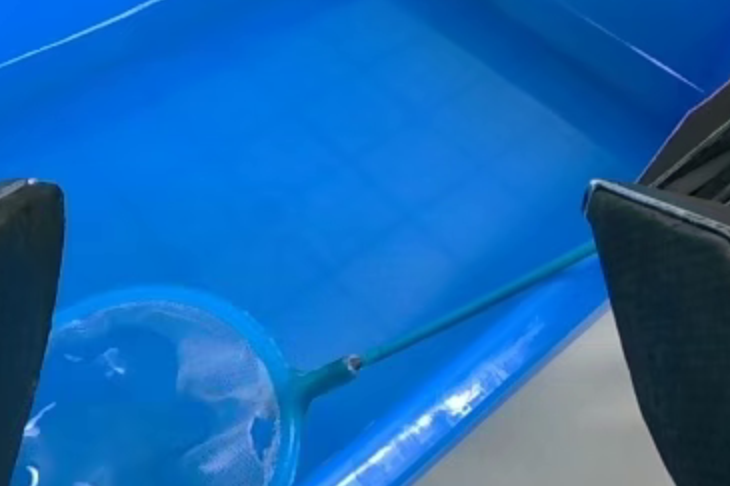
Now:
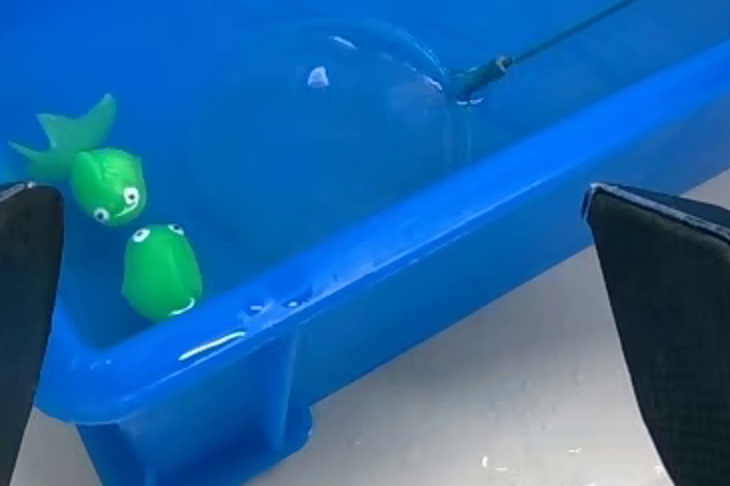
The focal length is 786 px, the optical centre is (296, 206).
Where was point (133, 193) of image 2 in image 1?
out of view
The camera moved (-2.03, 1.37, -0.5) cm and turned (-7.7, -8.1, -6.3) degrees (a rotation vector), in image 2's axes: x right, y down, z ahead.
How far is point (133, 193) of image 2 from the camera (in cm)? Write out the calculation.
In image 1: out of view, so can't triangulate
Depth ~ 19.9 cm
